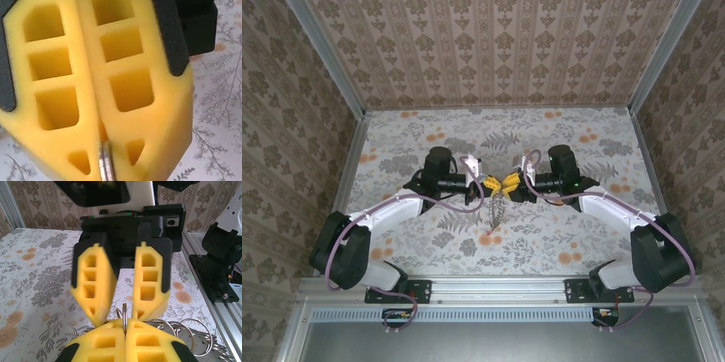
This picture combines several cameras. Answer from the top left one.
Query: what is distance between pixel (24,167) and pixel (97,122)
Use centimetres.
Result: 33.8 centimetres.
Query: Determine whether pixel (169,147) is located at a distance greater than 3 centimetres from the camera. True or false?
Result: True.
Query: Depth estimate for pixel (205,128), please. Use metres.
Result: 0.368 metres.
